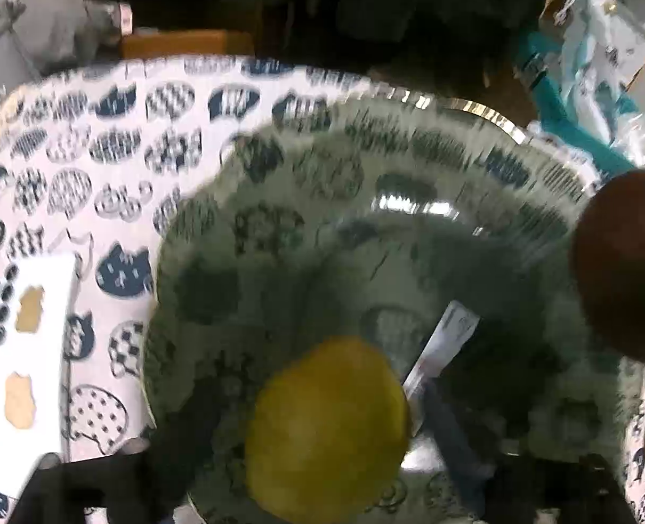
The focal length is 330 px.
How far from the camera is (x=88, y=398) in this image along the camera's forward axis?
0.14m

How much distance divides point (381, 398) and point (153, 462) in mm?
75

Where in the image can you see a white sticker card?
(30, 360)

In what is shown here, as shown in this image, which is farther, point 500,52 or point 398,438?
point 500,52

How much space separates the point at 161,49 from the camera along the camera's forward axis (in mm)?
529

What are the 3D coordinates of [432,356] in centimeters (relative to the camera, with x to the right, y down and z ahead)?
(5.8, 4.8, 15.9)

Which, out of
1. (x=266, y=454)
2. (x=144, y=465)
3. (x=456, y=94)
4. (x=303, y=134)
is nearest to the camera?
(x=144, y=465)

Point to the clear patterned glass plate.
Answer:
(429, 104)

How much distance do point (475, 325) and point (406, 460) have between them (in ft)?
0.27

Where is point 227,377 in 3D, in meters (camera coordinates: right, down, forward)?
(-0.047, 0.056, 0.150)

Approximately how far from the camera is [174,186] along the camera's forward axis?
0.19m

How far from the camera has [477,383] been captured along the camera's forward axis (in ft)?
0.50

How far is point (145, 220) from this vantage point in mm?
180

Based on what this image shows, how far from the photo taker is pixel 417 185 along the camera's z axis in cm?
19.9

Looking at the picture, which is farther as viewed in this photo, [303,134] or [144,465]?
[303,134]

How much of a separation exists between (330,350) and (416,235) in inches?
3.91

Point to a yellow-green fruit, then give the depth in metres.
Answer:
[328, 429], 0.091 metres

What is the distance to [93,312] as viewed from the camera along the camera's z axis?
0.16 m

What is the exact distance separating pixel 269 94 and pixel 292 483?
0.22 metres

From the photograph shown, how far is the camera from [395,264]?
0.596ft
